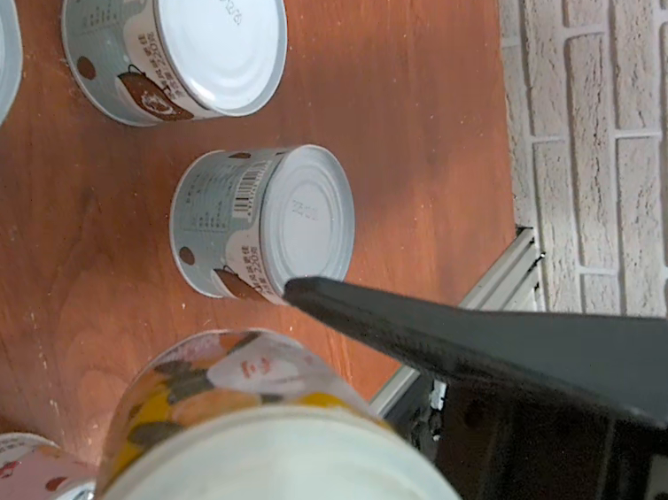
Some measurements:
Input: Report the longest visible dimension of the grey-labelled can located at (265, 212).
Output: Roughly 9.4 centimeters
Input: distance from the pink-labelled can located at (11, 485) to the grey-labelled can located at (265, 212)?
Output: Roughly 13.4 centimeters
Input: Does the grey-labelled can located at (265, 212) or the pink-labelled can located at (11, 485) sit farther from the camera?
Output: The grey-labelled can
